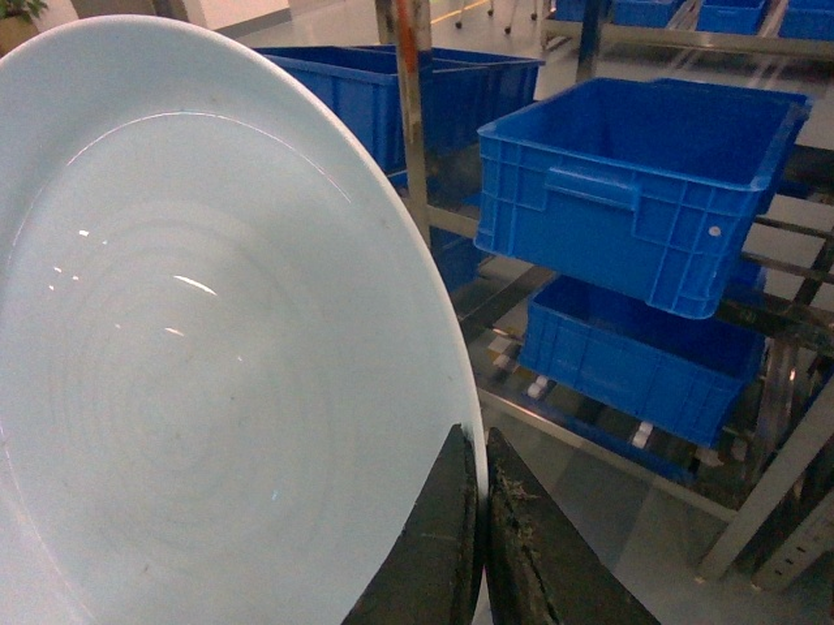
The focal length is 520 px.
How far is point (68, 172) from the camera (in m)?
0.134
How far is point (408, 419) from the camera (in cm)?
10.1
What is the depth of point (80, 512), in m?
0.144
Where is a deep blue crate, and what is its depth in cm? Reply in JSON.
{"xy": [623, 185], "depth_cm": 56.0}
